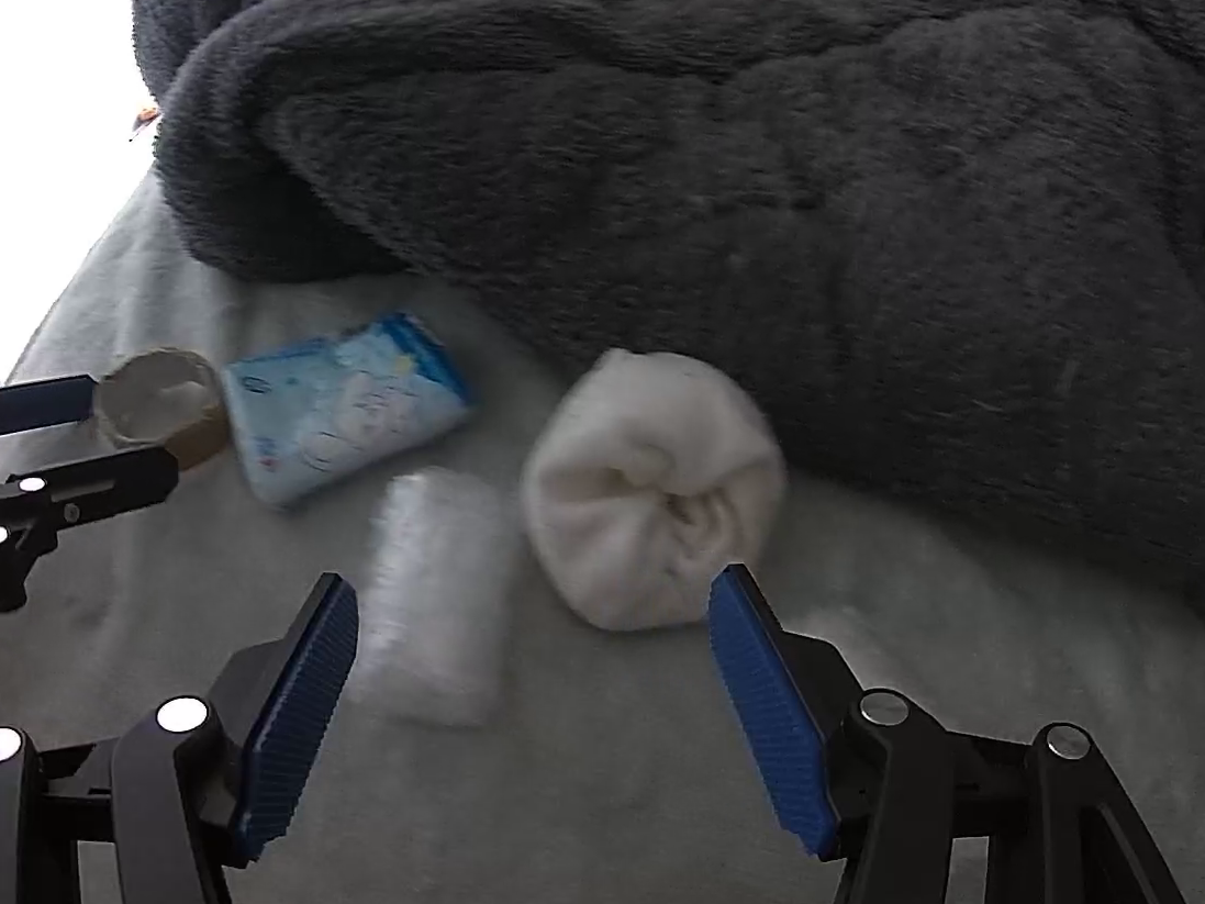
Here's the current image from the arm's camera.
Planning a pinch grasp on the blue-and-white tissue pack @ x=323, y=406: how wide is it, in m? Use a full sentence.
The estimated width of the blue-and-white tissue pack @ x=323, y=406 is 0.072 metres.
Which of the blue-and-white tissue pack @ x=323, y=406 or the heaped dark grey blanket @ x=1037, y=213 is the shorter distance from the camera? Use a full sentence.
Looking at the blue-and-white tissue pack @ x=323, y=406 and the heaped dark grey blanket @ x=1037, y=213, what sits nearer the lens is the heaped dark grey blanket.
